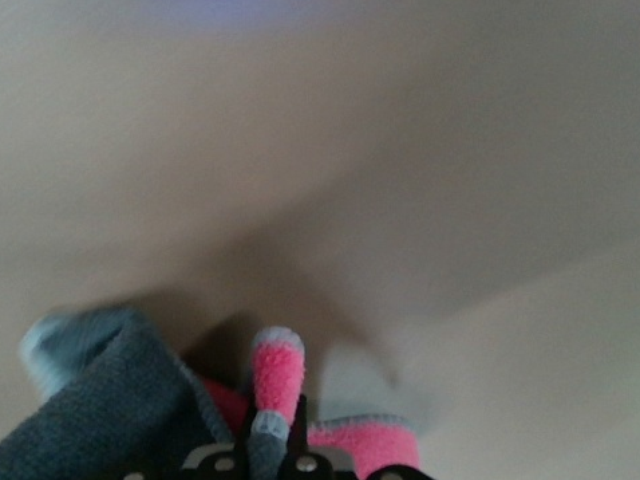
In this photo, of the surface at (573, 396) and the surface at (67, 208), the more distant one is the surface at (573, 396).
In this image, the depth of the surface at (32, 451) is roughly 125 millimetres.
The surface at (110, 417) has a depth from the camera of 139 millimetres.
